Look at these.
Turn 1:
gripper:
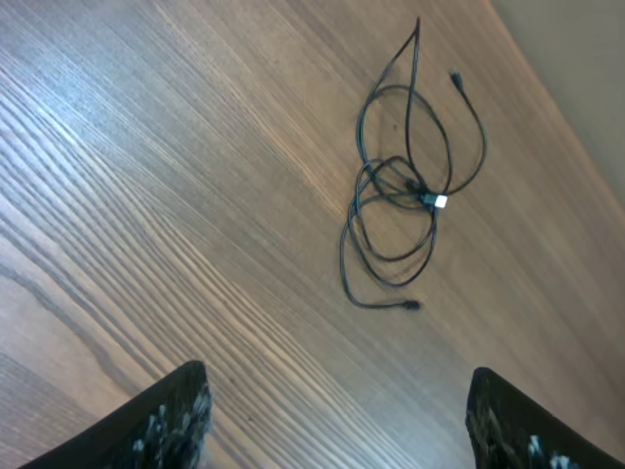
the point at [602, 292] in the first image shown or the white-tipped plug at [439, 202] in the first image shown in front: white-tipped plug at [439, 202] in the first image shown
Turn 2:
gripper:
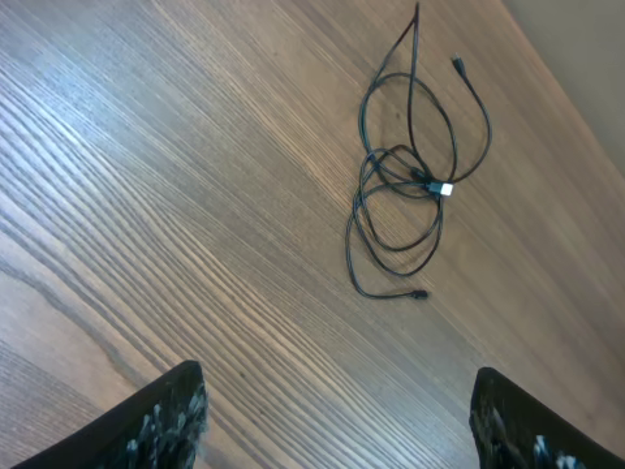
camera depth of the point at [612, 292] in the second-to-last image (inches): 24
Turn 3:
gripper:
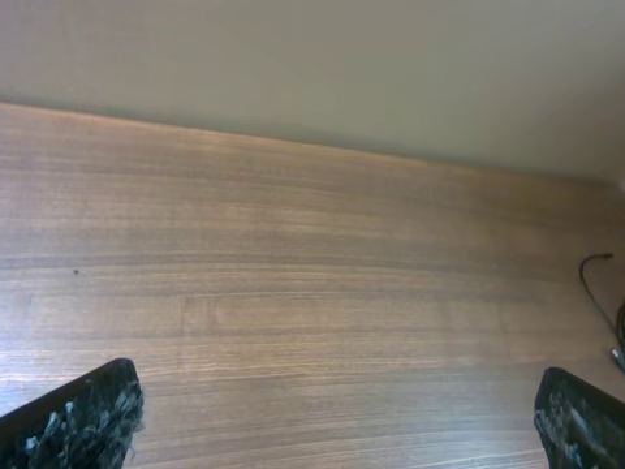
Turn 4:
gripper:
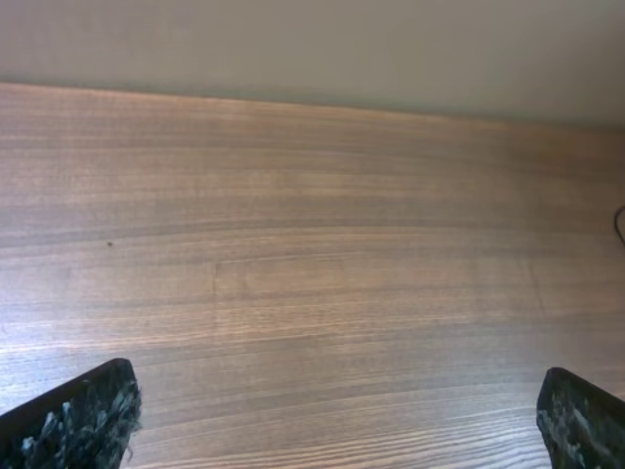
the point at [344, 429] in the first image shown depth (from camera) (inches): 17
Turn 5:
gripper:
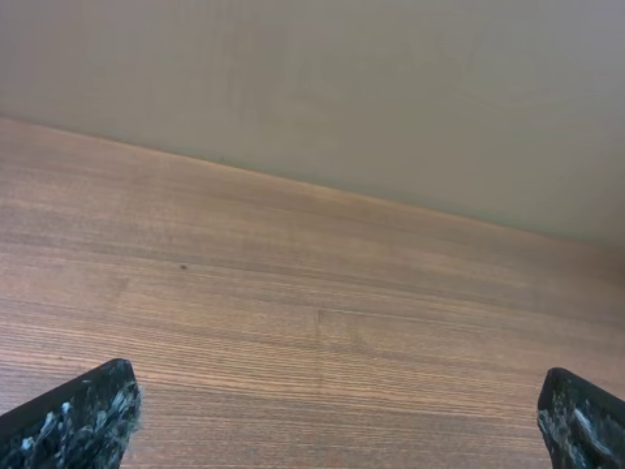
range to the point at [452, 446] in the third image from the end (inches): 21
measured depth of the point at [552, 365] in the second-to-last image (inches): 23
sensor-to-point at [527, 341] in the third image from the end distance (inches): 25
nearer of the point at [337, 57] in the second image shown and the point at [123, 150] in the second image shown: point at [123, 150] in the second image shown
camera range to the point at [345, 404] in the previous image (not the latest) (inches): 20
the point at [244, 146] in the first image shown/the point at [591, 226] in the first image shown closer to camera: point at [244, 146] in the first image shown
